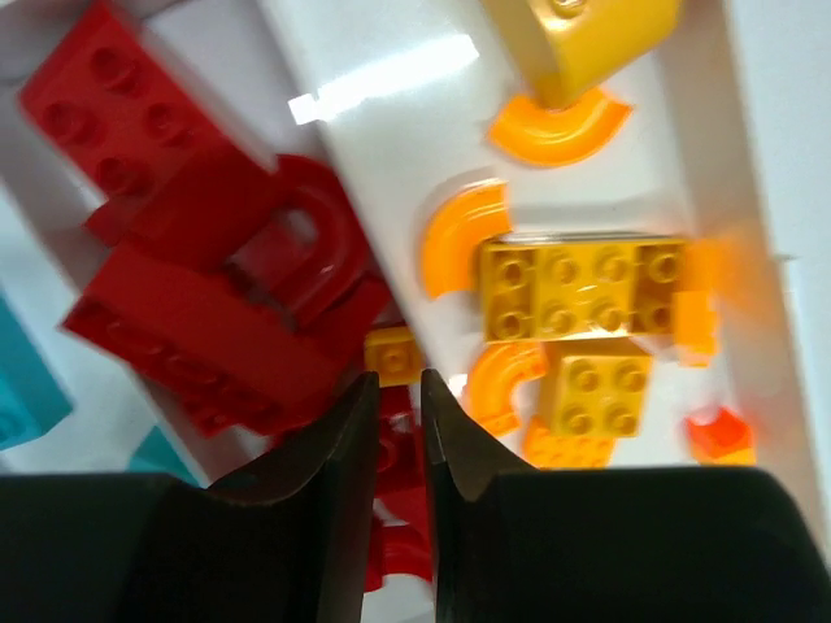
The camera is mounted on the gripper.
Operator: Estimate the camera's range to the red legos. I need it in centimetres. No need to be exact. Tell me briefly.
Robot: Approximately 13 cm.
Operator: width of the small yellow brick (centimetres)? No need to be exact. Answer in a sentence.
Robot: I'd say 2 cm.
Operator: Guess how far the divider is from the lens. I need it in centimetres. No need to be exact. Answer in a sentence.
Robot: I'd estimate 16 cm.
